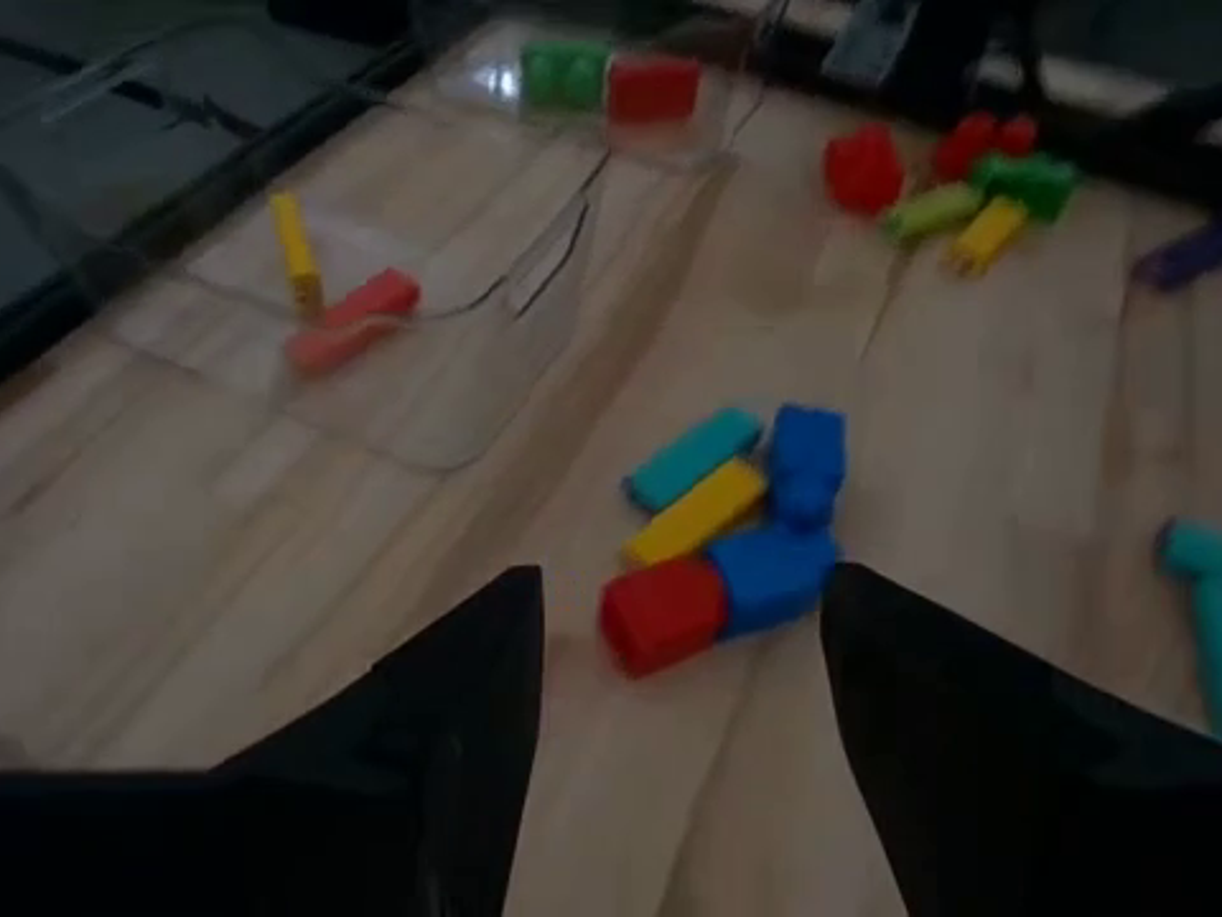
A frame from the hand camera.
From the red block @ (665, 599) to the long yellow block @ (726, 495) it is 74 millimetres.
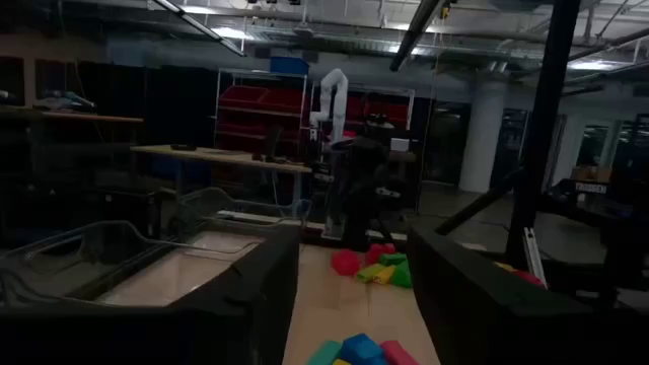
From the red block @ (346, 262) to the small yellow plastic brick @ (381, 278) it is 73 millimetres.
